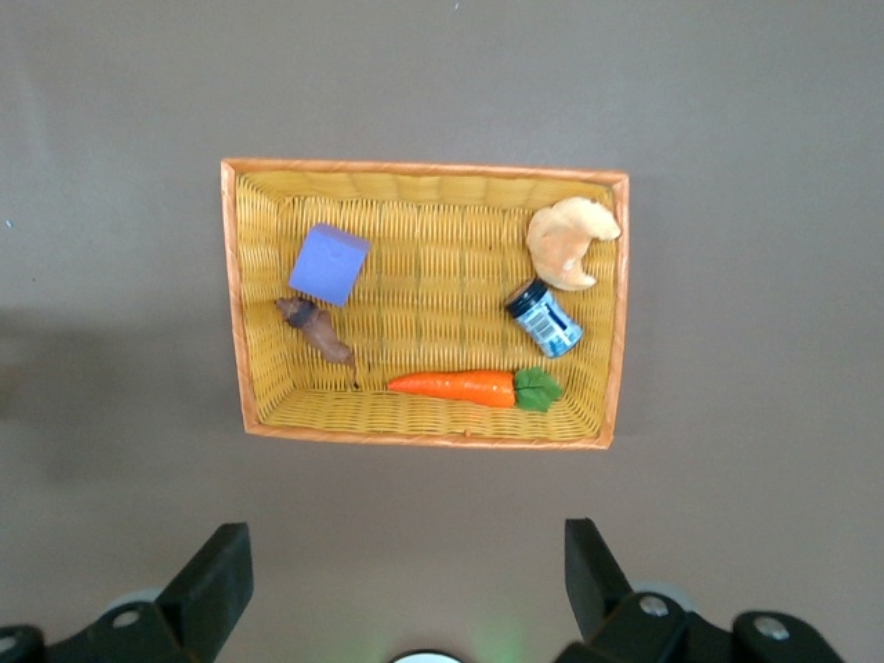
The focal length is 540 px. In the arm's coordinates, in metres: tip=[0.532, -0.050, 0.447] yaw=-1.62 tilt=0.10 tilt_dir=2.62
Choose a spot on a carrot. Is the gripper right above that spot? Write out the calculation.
Carrot: at (532, 390)
Where the gripper would land: (449, 305)
Error right in the picture ≈ 0.090 m
Error up in the picture ≈ -0.090 m
Picture right, in the arm's axes = (cos(yaw), sin(yaw)) = (cos(-1.62), sin(-1.62)) = (-0.049, -0.999)
Picture up, in the arm's axes = (-sin(yaw), cos(yaw)) = (0.999, -0.049)
Move = error right * picture right + error up * picture up = 0.090 * (-0.049, -0.999) + (-0.090) * (0.999, -0.049) = (-0.094, -0.085) m
New position = tip + move = (0.532, -0.050) + (-0.094, -0.085) = (0.438, -0.135) m
Length of the move = sqrt((-0.094)^2 + (-0.085)^2) = 0.127 m
Lined up (within 0.02 m)? 0.127 >= 0.02, so no
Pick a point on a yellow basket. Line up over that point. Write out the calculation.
Yellow basket: at (444, 227)
Where the gripper would land: (449, 305)
Error right in the picture ≈ -0.005 m
Error up in the picture ≈ 0.086 m
Picture right, in the arm's axes = (cos(yaw), sin(yaw)) = (cos(-1.62), sin(-1.62)) = (-0.049, -0.999)
Picture up, in the arm's axes = (-sin(yaw), cos(yaw)) = (0.999, -0.049)
Move = error right * picture right + error up * picture up = -0.005 * (-0.049, -0.999) + 0.086 * (0.999, -0.049) = (0.086, 0.001) m
New position = tip + move = (0.532, -0.050) + (0.086, 0.001) = (0.618, -0.049) m
Length of the move = sqrt(0.086^2 + 0.001^2) = 0.086 m
Lined up already (within 0.02 m)? 0.086 >= 0.02, so no
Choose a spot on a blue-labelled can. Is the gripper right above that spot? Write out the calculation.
Blue-labelled can: at (532, 304)
Where the gripper would land: (449, 305)
Error right in the picture ≈ 0.087 m
Error up in the picture ≈ 0.006 m
Picture right, in the arm's axes = (cos(yaw), sin(yaw)) = (cos(-1.62), sin(-1.62)) = (-0.049, -0.999)
Picture up, in the arm's axes = (-sin(yaw), cos(yaw)) = (0.999, -0.049)
Move = error right * picture right + error up * picture up = 0.087 * (-0.049, -0.999) + 0.006 * (0.999, -0.049) = (0.002, -0.087) m
New position = tip + move = (0.532, -0.050) + (0.002, -0.087) = (0.534, -0.137) m
Length of the move = sqrt(0.002^2 + (-0.087)^2) = 0.087 m
Lined up (within 0.02 m)? 0.087 >= 0.02, so no
